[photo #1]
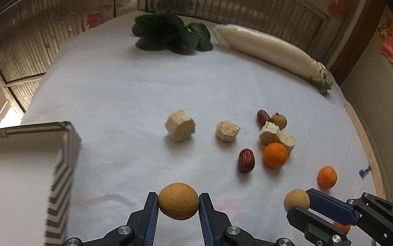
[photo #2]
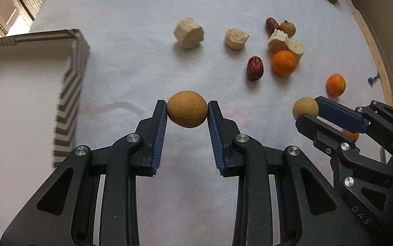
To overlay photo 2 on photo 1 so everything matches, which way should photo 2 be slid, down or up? down
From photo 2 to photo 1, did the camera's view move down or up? up
